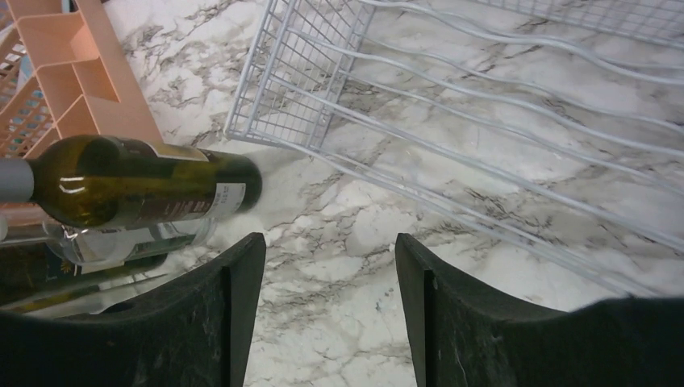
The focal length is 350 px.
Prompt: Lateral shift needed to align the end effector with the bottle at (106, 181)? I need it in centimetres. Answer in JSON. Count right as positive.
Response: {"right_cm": -16.5}

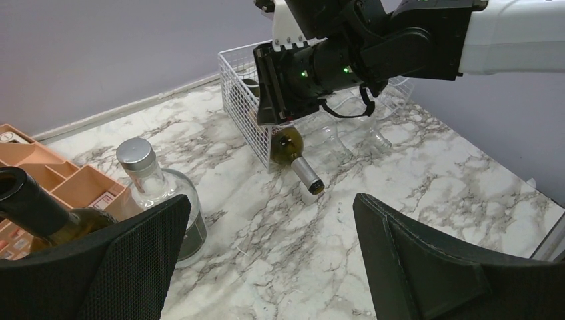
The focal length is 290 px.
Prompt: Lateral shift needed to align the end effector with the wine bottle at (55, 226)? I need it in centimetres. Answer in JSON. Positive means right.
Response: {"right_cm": -17.2}

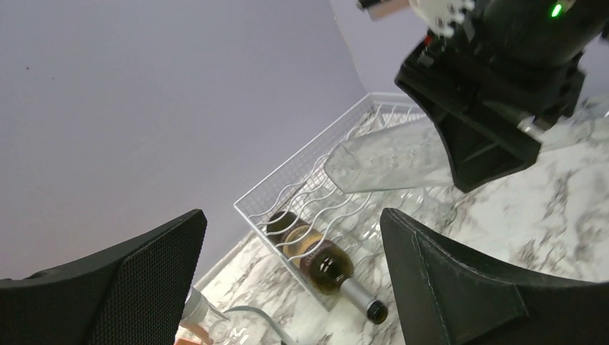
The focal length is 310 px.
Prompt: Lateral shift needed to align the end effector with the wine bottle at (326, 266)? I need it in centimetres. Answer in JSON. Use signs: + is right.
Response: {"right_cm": 3.7}

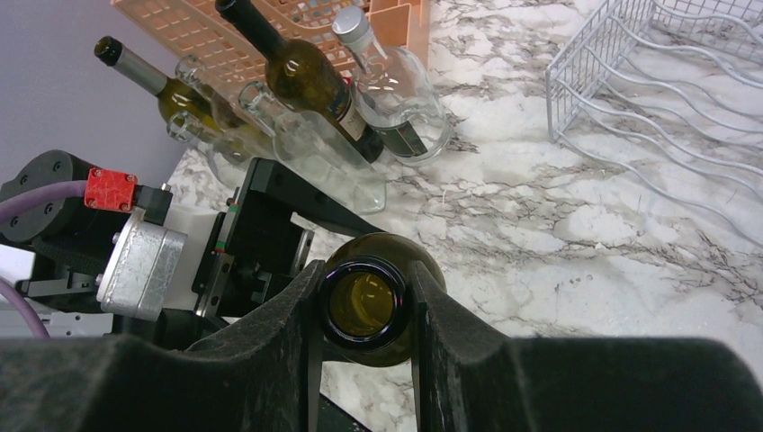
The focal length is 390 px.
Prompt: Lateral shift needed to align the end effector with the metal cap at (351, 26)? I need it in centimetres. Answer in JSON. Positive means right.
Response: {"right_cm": -2.4}

